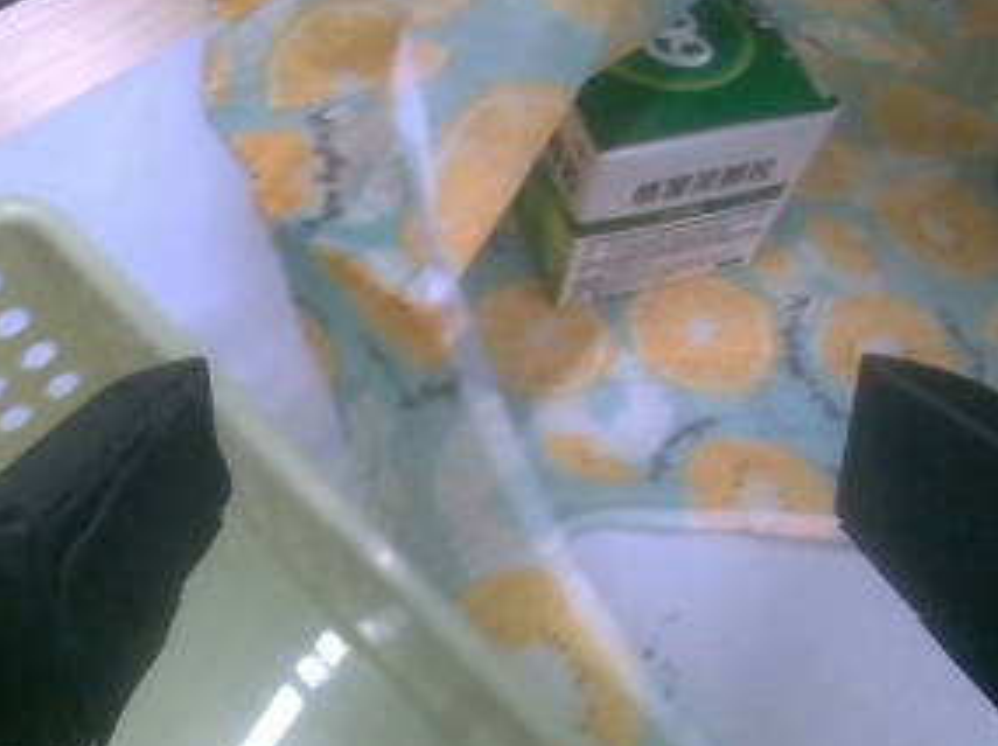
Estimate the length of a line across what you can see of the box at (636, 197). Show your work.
True size ≈ 9.8 cm
Endpoints: (545, 273), (801, 60)
Size in the image = √((801 − 545)² + (273 − 60)²) = 333 px
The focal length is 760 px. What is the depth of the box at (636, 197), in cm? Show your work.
Distance from the camera = focal length × true size / size in the image = 760 × 9.8 / 333 = 22.4 cm
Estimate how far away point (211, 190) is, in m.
0.28
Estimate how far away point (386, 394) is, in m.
0.19
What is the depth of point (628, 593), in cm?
21.0
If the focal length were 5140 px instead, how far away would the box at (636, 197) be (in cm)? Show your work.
Distance from the camera = focal length × true size / size in the image = 5140 × 9.8 / 333 = 151.3 cm
